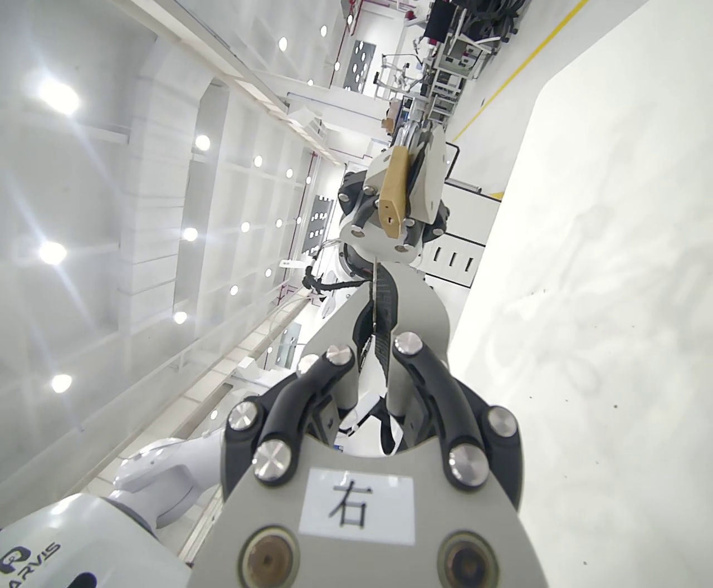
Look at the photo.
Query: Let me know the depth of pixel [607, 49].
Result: 29.7 centimetres
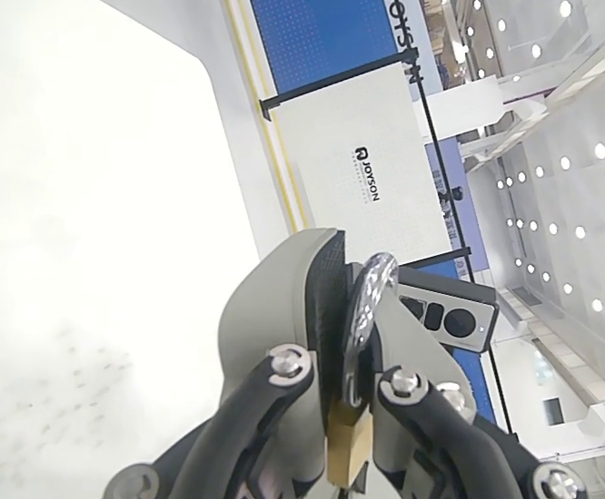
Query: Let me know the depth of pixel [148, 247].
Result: 45.2 centimetres
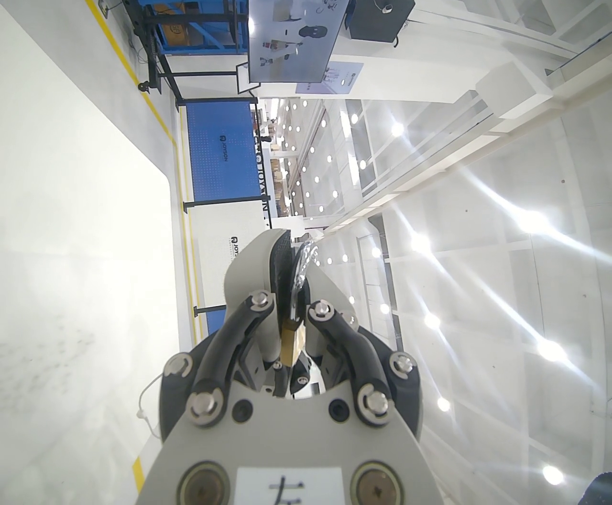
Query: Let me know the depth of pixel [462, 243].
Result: 575.0 centimetres
